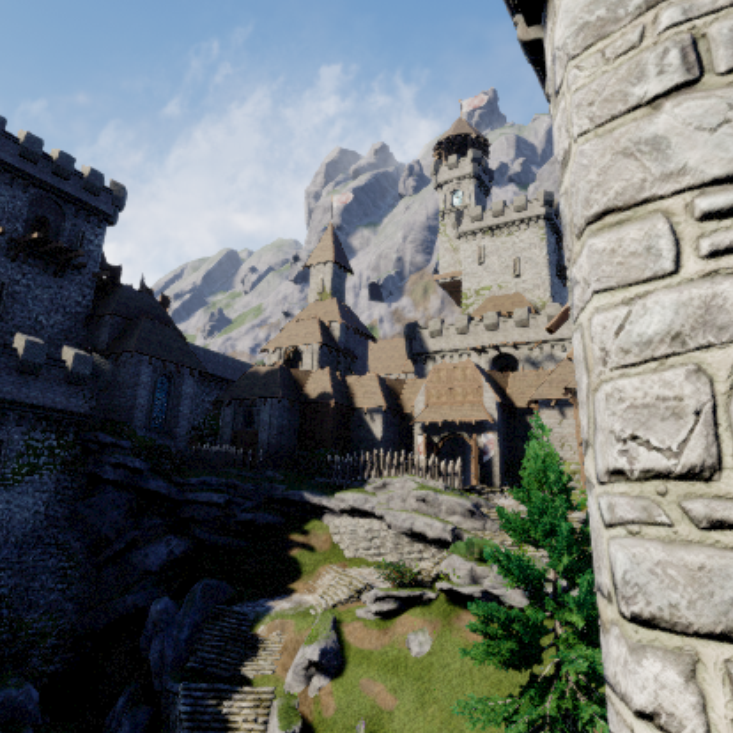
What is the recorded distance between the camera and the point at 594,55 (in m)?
2.65

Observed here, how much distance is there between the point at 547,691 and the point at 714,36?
16.0 m

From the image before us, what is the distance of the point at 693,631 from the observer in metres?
2.06

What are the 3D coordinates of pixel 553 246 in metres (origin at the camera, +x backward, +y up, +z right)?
(-66.47, 13.96, 20.80)

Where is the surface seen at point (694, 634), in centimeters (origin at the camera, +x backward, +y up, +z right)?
(-205, -84, 103)

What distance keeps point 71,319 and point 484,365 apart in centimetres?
3916

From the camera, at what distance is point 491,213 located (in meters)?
67.7

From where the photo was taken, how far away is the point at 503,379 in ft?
153

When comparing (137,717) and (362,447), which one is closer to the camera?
(137,717)

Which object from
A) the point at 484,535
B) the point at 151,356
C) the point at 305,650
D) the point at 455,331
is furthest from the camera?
the point at 455,331

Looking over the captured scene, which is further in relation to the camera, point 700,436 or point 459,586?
point 459,586

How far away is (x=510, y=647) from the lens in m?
15.0

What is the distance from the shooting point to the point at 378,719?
23410mm

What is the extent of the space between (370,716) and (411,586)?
259 inches

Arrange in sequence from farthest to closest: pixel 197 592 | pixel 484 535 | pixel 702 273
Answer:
1. pixel 484 535
2. pixel 197 592
3. pixel 702 273

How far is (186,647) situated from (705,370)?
1232 inches

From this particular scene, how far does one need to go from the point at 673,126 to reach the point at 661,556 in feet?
5.31

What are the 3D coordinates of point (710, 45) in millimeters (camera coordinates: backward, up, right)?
(-2291, 1277, 1340)

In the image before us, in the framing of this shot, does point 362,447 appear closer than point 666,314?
No

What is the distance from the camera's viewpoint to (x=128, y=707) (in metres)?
26.7

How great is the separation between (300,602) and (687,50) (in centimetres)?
3264

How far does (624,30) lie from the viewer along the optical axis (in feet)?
8.36

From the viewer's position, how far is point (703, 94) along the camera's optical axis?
2.27 m
